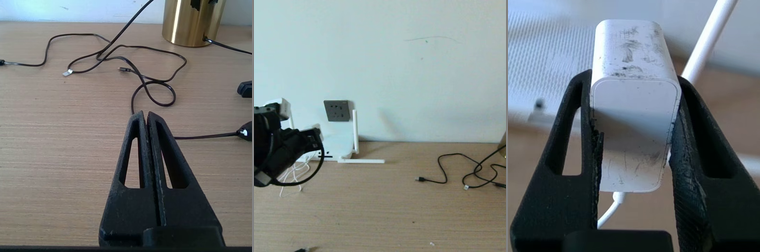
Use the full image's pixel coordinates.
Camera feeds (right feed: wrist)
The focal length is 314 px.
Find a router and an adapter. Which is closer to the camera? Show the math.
Router: at (515, 62), depth ≈ 30.2 cm
Adapter: at (631, 111), depth ≈ 10.5 cm
Comparison: 10.5 < 30.2
Closer: adapter
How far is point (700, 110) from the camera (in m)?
0.107
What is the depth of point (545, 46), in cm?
31.5
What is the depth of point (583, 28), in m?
0.335
